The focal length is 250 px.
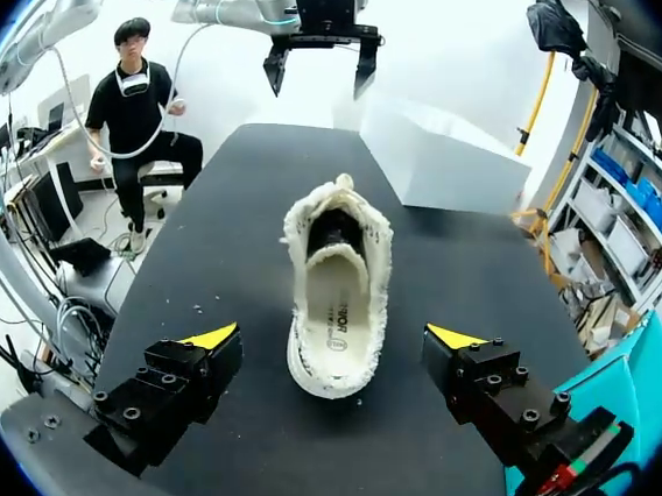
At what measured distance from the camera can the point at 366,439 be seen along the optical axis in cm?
15.6

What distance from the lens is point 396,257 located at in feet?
1.051

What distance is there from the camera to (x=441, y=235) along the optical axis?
372mm

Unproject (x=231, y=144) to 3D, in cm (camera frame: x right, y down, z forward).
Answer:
(-24.1, -24.7, 52.3)

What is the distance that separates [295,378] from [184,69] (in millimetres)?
1756

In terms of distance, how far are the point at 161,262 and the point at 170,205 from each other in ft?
4.718

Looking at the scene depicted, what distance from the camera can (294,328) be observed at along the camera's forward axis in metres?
0.199

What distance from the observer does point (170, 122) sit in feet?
4.253

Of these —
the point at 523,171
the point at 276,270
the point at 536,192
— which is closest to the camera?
the point at 276,270

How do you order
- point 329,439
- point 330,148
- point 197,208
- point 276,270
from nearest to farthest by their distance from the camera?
point 329,439 → point 276,270 → point 197,208 → point 330,148

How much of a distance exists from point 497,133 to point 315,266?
1.944 m

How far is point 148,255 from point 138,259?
1.149 meters

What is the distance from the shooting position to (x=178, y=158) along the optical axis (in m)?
1.123

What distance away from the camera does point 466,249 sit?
1.164ft

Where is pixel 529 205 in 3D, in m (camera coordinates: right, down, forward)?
(1.749, -0.367, 1.625)

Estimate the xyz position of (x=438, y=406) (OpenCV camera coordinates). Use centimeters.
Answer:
(10.0, 15.0, 17.9)

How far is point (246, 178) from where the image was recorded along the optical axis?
0.414 m

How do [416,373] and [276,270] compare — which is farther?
[276,270]

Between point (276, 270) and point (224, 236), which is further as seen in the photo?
point (224, 236)

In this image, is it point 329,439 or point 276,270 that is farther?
point 276,270

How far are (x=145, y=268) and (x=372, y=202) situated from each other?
14.16 inches

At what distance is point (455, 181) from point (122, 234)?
172.8cm

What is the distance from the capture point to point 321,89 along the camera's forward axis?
1.253m
